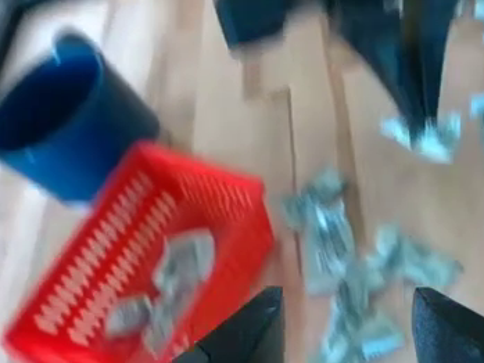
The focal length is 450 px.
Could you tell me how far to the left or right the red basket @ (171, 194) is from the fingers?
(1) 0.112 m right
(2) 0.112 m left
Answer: 2
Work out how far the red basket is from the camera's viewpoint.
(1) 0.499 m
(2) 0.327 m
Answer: 2
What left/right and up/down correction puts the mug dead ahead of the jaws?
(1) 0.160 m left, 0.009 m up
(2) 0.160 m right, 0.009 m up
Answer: 1
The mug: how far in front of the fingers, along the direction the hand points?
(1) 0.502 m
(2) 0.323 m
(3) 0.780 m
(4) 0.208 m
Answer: 4
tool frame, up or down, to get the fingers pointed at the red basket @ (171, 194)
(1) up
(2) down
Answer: 2
